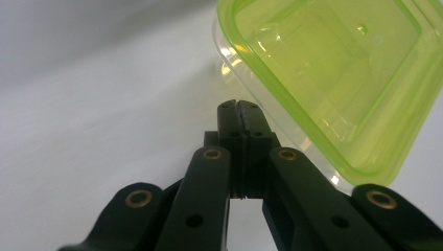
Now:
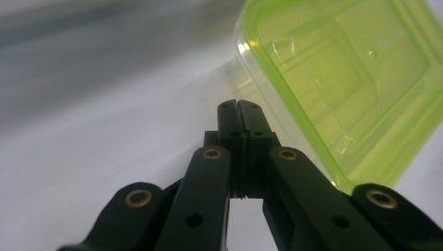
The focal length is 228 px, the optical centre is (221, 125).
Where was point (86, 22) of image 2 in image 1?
out of view
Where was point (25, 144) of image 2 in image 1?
[170, 33]
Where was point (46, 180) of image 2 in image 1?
[184, 58]
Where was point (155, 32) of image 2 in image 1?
out of view
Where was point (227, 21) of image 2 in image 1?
out of view
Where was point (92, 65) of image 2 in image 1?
out of view
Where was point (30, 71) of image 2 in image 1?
out of view
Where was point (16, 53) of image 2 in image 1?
out of view
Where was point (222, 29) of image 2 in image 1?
out of view
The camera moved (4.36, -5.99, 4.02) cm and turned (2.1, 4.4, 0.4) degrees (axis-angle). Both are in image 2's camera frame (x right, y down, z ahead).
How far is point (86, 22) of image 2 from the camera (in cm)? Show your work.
Match in image 1: out of view, so can't triangulate
Depth by eye ≈ 11.9 cm
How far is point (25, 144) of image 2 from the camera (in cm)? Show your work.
Match in image 1: (170, 33)
Lens distortion: small
Corrected for the turn = (170, 33) rotated by (-2.1, -4.4, -0.4) degrees = (151, 41)
Shift in x = 151 − 25 = 126 px
Pixels from centre = 151 − 221 = -70 px
Depth = (focal length × move right − pixels from centre × move ahead) / shift = (228 × 4.36 − (-70) × 4.02) / 126 = (994.08 − (-281.4)) / 126 = 1275.48 / 126 = 10.1 cm
